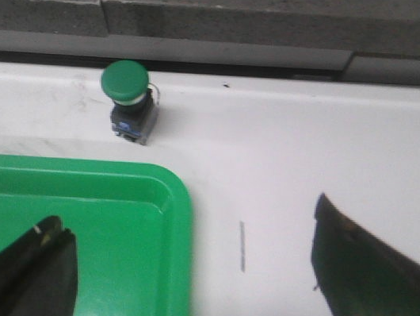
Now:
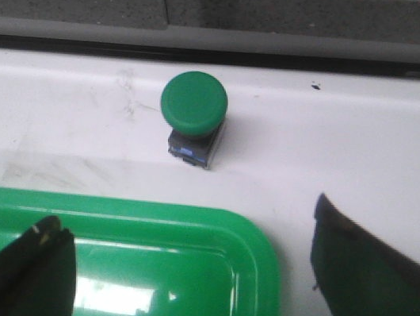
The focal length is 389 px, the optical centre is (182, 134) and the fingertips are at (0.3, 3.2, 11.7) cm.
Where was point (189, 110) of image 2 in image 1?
[121, 84]
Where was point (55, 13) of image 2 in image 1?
[23, 25]
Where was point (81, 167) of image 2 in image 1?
[42, 146]
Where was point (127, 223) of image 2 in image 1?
[79, 178]
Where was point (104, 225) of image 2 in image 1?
[61, 180]
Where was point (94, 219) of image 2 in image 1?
[53, 175]
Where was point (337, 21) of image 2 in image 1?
[226, 28]
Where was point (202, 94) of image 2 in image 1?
[131, 74]
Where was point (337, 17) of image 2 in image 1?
[225, 25]
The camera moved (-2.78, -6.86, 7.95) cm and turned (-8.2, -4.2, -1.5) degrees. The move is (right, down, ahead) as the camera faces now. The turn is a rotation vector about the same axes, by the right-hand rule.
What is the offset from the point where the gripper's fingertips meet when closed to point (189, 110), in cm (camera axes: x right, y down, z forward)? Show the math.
In image 1: (121, 84)
Lens distortion: small
With the camera's turn undone = (121, 84) rotated by (8.2, 4.2, 1.5) degrees = (151, 25)
Shift in y = 25 − 110 = -85 px
Pixels from centre = 25 − 134 = -109 px
Depth = (focal length × move down − pixels from centre × move ahead) ÷ shift = (389 × (-6.86) − (-109) × 7.95) ÷ (-85) = (-2668.54 − (-866.55)) ÷ (-85) = -1801.99 ÷ (-85) = 21.2 cm
Right of the camera = (x − centre x) × depth ÷ focal length = (189 − 182) × 21.2 ÷ 389 = 0.4 cm
Down from the camera = (y − centre y) × depth ÷ focal length = (110 − 134) × 21.2 ÷ 389 = -1.3 cm
From the fingertips = (right, down, depth) − fingertips = (0.4, -1.3, 21.2) − (0.3, 3.2, 11.7) = (0.1, -4.5, 9.5) cm
Would closing now pinch that exact spot? no
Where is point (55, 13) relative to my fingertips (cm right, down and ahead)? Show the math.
In image 1: (23, 25)
Lens distortion: small
With the camera's turn undone = (23, 25) rotated by (8.2, 4.2, 1.5) degrees = (52, -38)
Shift in y = -38 − 13 = -51 px
Pixels from centre = -38 − 134 = -172 px
Depth = (focal length × move down − pixels from centre × move ahead) ÷ shift = (389 × (-6.86) − (-172) × 7.95) ÷ (-51) = (-2668.54 − (-1367.4)) ÷ (-51) = -1301.14 ÷ (-51) = 25.5 cm
Right of the camera = (x − centre x) × depth ÷ focal length = (55 − 182) × 25.5 ÷ 389 = -8.3 cm
Down from the camera = (y − centre y) × depth ÷ focal length = (13 − 134) × 25.5 ÷ 389 = -7.9 cm
From the fingertips = (right, down, depth) − fingertips = (-8.3, -7.9, 25.5) − (0.3, 3.2, 11.7) = (-8.6, -11.1, 13.8) cm
Would closing now pinch that exact spot? no
